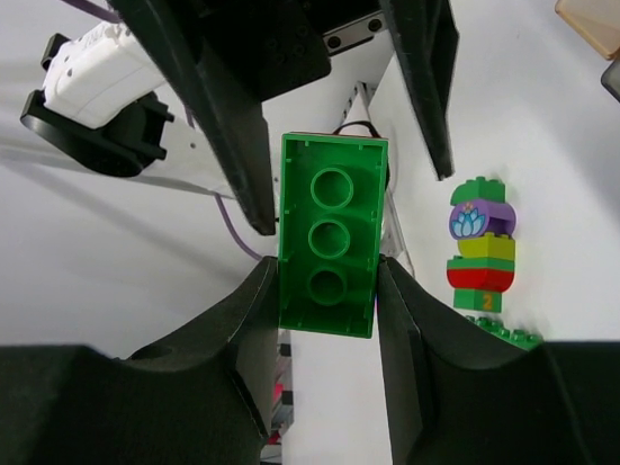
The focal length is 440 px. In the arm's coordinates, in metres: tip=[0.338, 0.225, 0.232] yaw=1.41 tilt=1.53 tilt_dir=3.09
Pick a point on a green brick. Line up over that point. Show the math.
Green brick: pixel (330, 251)
Where the gripper would land: (329, 264)
Error right in the image ≈ 0.010 m
Error up in the image ≈ -0.001 m
Image right, in the arm's axes = (cos(yaw), sin(yaw)) = (cos(1.41), sin(1.41)) = (0.160, 0.987)
Image up, in the arm's axes = (-sin(yaw), cos(yaw)) = (-0.987, 0.160)
Move = error right × image right + error up × image up = 0.010 × (0.160, 0.987) + (-0.001) × (-0.987, 0.160) = (0.003, 0.010) m
Target = tip + move = (0.338, 0.225) + (0.003, 0.010) = (0.341, 0.235) m
Length of the move = √(0.003² + 0.010²) = 0.010 m
Already lined up (within 0.02 m)? 0.010 < 0.02, so yes
